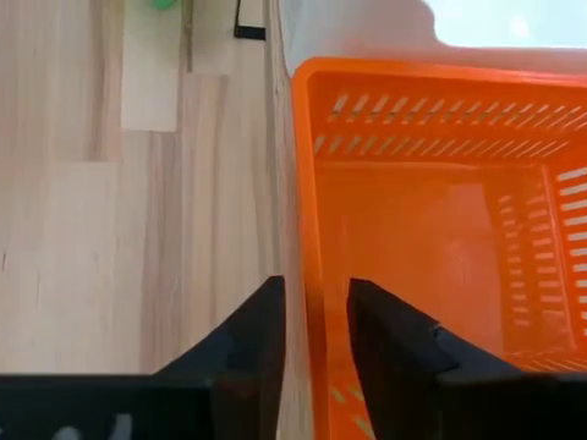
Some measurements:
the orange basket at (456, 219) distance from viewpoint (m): 0.198
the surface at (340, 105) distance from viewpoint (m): 0.143
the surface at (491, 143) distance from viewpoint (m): 0.186
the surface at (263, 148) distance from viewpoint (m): 0.323
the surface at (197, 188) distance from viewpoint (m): 0.305
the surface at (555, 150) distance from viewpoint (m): 0.200
